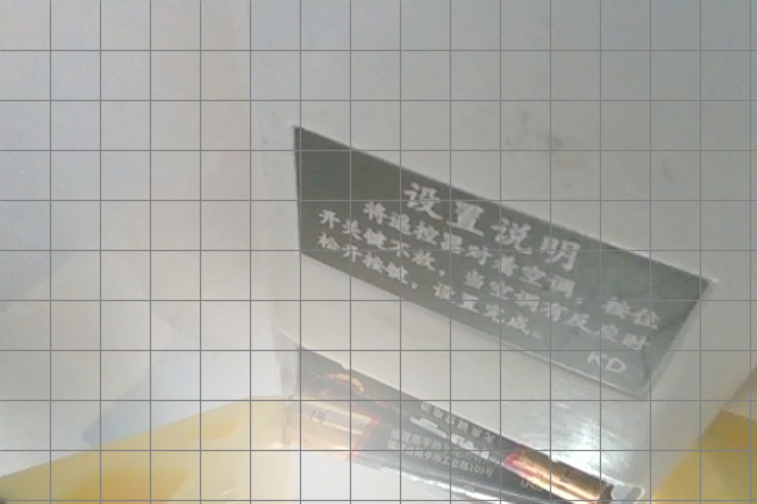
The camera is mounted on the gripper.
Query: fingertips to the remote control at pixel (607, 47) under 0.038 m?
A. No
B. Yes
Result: A
